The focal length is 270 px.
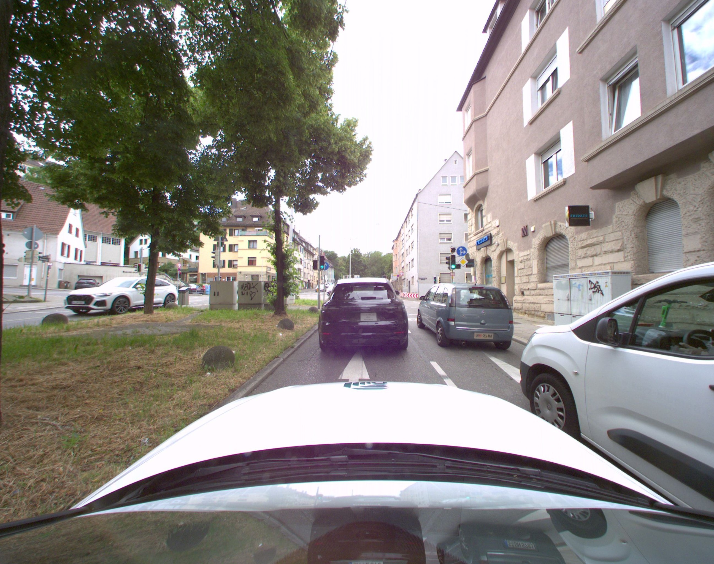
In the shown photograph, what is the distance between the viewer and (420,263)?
36.2 m

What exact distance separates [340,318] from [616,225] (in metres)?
7.92

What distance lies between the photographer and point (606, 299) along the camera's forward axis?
7.26 ft

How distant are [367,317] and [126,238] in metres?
9.11

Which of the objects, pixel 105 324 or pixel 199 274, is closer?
pixel 105 324

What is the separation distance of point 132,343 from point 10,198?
3.39m

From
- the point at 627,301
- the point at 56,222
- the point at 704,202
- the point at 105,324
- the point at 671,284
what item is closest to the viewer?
the point at 671,284

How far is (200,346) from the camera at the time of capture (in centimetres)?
524

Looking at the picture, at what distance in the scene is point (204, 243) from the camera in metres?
9.27

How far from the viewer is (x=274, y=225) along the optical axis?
9822 millimetres

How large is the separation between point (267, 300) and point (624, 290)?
33.8ft

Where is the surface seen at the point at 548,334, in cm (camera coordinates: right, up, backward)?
(194, -55, -278)

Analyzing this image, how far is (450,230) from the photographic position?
36216 millimetres

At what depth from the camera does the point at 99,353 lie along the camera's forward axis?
171 inches

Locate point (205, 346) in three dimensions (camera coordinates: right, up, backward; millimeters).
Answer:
(-3127, -1302, -5334)

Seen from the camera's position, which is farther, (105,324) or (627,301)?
(105,324)

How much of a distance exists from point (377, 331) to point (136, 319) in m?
8.59

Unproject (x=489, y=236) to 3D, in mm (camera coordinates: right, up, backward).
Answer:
(7014, 2383, -14675)

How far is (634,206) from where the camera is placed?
6.79 meters

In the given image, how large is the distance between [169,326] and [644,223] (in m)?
13.3

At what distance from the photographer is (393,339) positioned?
17.6ft

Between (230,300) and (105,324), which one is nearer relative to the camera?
(105,324)

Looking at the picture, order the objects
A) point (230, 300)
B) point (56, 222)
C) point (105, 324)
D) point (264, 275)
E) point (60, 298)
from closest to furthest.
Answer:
1. point (105, 324)
2. point (230, 300)
3. point (60, 298)
4. point (56, 222)
5. point (264, 275)
